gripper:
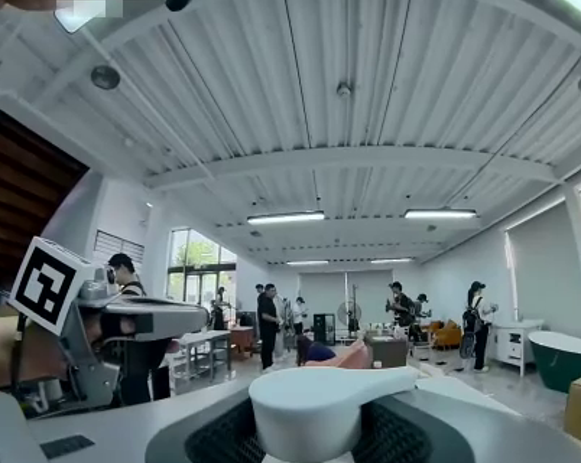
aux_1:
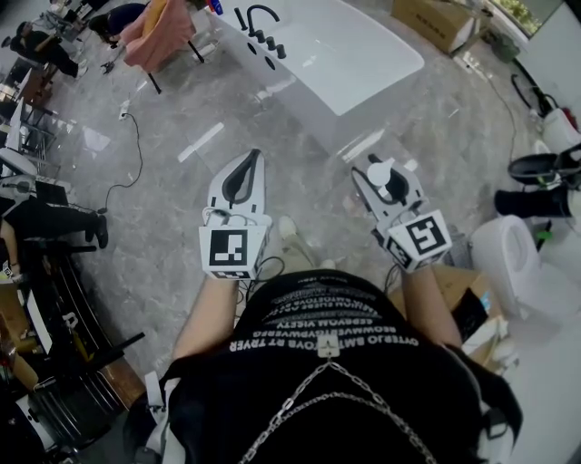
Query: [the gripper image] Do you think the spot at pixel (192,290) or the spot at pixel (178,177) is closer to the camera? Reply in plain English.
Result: Of the spot at pixel (192,290) and the spot at pixel (178,177), the lower depth value goes to the spot at pixel (178,177).
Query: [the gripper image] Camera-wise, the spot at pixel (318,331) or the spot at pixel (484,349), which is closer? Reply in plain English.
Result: Measured from the camera, the closer of the spot at pixel (318,331) and the spot at pixel (484,349) is the spot at pixel (484,349).
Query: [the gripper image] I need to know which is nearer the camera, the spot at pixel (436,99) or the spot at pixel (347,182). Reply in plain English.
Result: Looking at the spot at pixel (436,99) and the spot at pixel (347,182), what sits nearer the lens is the spot at pixel (436,99).
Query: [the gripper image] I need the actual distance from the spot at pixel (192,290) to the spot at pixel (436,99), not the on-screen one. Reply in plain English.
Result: Taking depth into account, the spot at pixel (192,290) and the spot at pixel (436,99) are 6.62 m apart.
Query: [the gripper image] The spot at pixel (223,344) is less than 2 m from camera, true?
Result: No
